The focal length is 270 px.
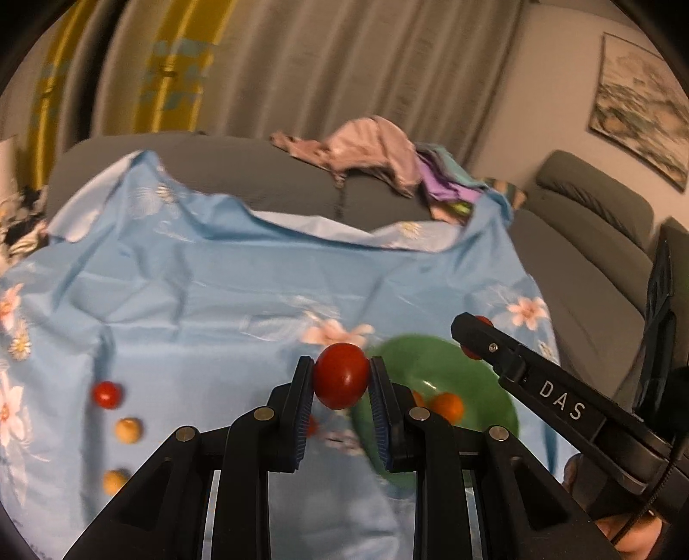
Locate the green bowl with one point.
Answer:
(487,379)

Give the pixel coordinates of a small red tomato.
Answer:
(107,393)

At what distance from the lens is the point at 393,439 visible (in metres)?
0.071

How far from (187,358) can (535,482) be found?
33.0cm

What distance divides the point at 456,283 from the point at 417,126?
0.831 meters

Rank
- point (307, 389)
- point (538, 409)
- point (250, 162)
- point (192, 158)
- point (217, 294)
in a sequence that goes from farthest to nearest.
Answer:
point (250, 162), point (192, 158), point (217, 294), point (307, 389), point (538, 409)

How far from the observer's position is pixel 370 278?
1.770ft

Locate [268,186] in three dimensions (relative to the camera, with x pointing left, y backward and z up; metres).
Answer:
(0.159, -0.520, 0.234)

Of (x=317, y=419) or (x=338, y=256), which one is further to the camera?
(x=338, y=256)

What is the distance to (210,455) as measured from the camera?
2.50 inches

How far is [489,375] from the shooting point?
0.301 metres

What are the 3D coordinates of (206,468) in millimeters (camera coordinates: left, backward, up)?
(44, -64, -55)

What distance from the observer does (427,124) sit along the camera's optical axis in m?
1.033

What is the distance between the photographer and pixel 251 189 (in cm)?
50.2

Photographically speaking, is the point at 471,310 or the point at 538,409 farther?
the point at 471,310

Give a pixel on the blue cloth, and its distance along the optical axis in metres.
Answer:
(215, 292), 0.367 metres

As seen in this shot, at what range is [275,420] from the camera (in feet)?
0.248

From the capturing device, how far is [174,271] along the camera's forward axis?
34.9 cm

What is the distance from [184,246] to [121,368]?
0.949 ft

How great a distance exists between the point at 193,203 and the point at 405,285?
456 millimetres
